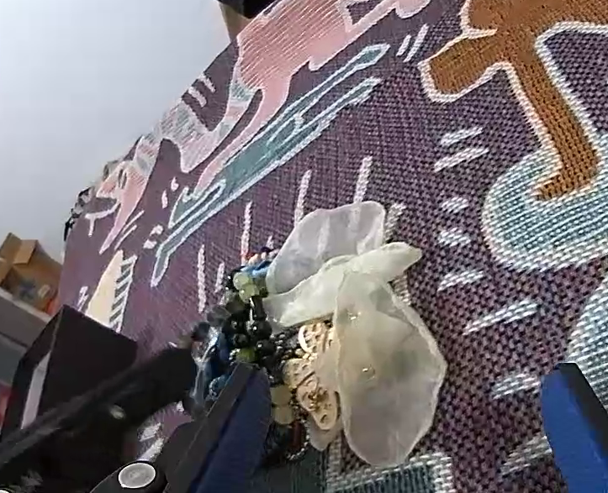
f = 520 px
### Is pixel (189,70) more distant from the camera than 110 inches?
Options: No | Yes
No

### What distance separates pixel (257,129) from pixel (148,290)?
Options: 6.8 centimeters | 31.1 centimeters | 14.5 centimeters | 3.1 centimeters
14.5 centimeters

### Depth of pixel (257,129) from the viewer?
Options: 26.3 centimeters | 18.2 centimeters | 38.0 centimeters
38.0 centimeters

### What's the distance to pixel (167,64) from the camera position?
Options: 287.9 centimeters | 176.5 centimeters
176.5 centimeters

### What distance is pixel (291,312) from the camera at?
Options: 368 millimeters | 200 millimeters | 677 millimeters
200 millimeters

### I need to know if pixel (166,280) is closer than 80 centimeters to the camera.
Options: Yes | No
Yes

